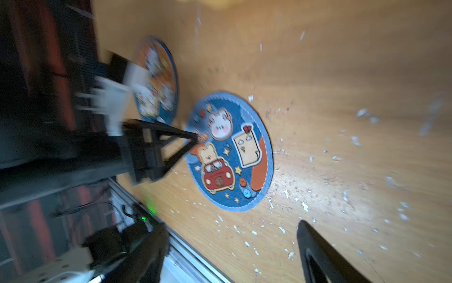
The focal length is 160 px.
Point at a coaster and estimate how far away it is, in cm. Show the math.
Position in the image: (229, 161)
Edge pixels: (207, 96), (250, 208)
Size in the image = sqrt((250 - 207)^2 + (208 - 96)^2) = 120 px
Actual size ≈ 17.2 cm
Distance from the camera = focal length * actual size / size in the image = 160 * 17.2 / 120 = 22.9 cm
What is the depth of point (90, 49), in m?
0.521
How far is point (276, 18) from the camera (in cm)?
17.0
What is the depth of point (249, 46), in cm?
19.3
